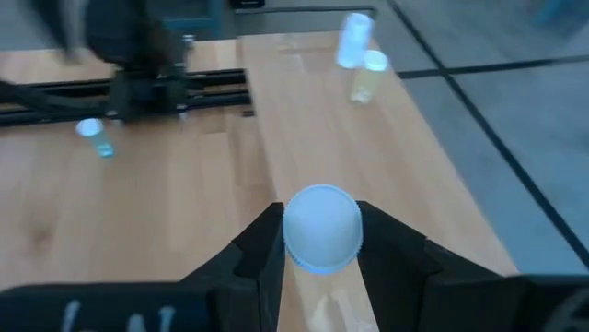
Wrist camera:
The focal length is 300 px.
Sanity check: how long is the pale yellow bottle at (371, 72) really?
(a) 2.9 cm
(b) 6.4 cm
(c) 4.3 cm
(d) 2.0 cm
b
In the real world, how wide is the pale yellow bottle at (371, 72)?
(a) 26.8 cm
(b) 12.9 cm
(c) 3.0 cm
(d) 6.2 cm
c
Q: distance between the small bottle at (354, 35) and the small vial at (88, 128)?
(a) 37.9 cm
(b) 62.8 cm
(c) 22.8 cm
a
